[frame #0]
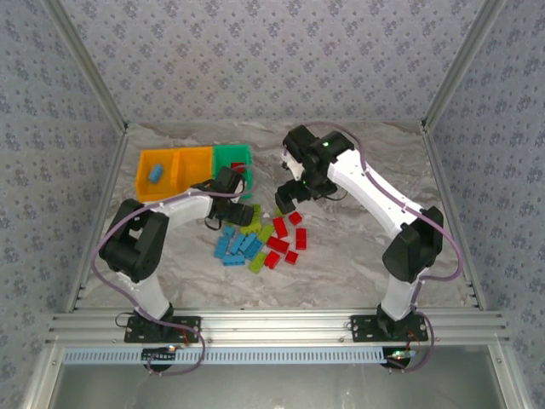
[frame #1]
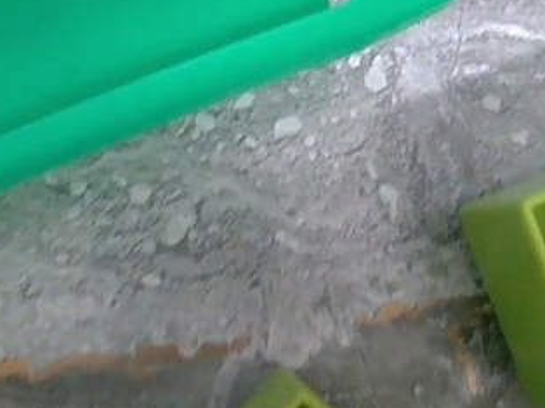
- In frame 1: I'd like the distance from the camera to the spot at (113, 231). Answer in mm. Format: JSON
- {"value_mm": 103}
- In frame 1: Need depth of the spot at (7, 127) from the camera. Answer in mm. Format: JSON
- {"value_mm": 68}
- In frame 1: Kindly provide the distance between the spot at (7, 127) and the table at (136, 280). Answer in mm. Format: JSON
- {"value_mm": 41}
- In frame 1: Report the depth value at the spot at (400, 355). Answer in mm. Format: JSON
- {"value_mm": 108}
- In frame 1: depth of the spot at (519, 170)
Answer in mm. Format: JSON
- {"value_mm": 112}
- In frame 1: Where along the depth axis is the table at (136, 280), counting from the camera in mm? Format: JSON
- {"value_mm": 103}
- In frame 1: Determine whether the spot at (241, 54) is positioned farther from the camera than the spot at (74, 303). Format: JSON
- {"value": false}
